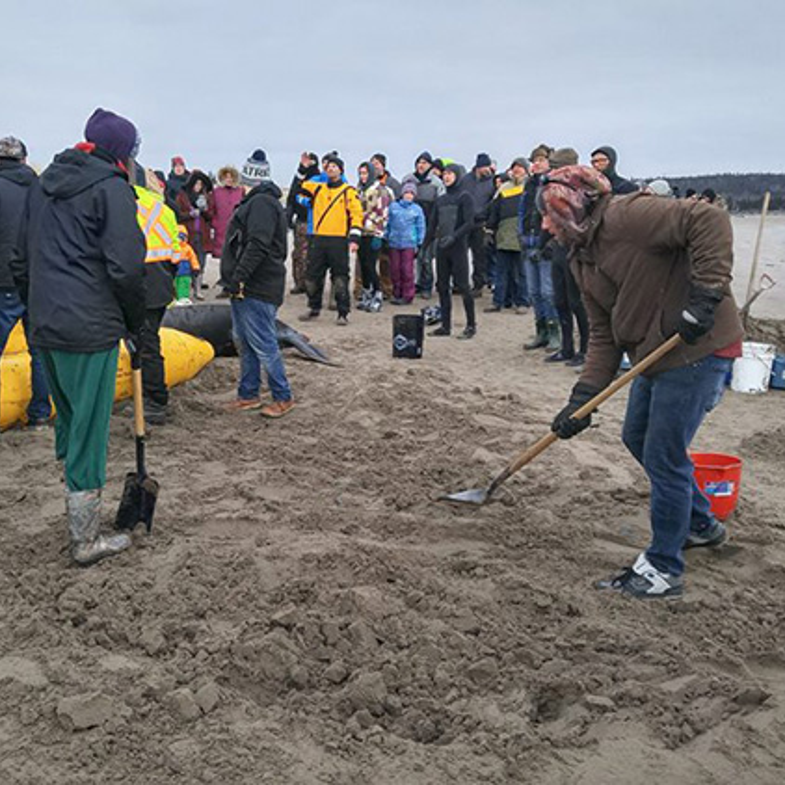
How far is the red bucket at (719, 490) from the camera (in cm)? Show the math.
Opposite edges: (718, 452), (718, 519)
True size ≈ 34.4 cm
Size in the image = 519 − 452 = 67 px
Focal length ≈ 880 px
Depth = focal length × true size ÷ size in the image = 880 × 34.4 ÷ 67 = 451.8 cm
